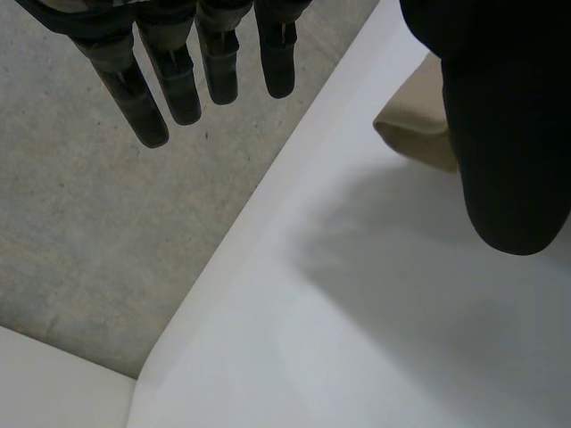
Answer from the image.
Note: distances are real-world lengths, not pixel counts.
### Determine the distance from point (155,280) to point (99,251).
About 3.4 in

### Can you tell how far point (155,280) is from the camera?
About 20.1 in

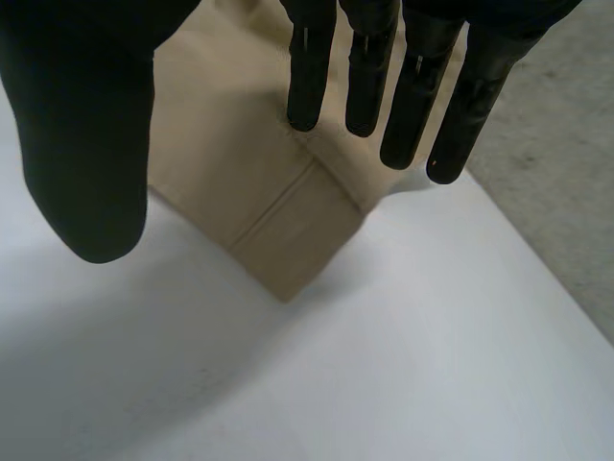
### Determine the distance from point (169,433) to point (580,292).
About 22.9 in

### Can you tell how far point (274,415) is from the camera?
About 9.8 in

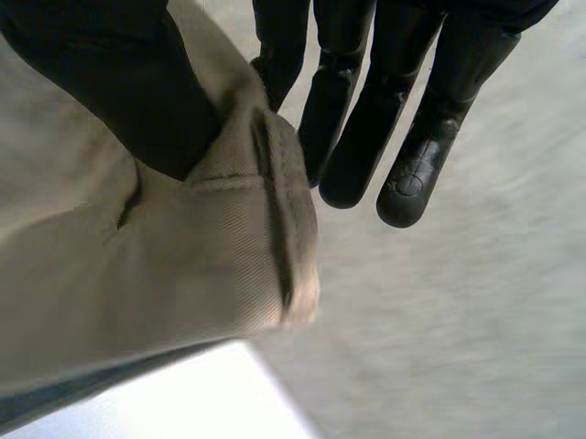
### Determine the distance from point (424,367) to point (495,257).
About 9.8 in

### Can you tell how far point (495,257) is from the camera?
About 26.2 in

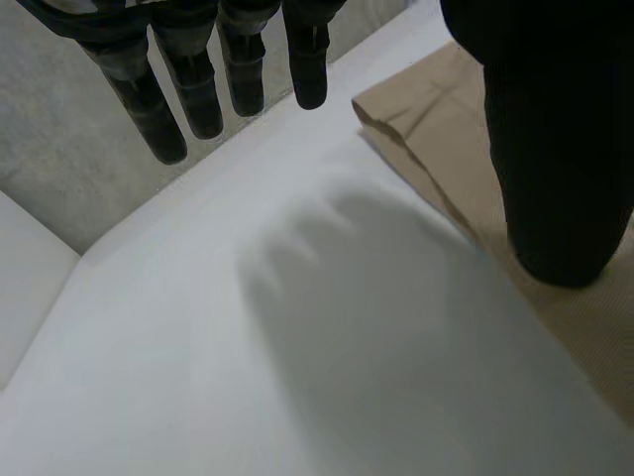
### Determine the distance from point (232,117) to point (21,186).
About 12.1 in

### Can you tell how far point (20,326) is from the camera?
About 17.1 in

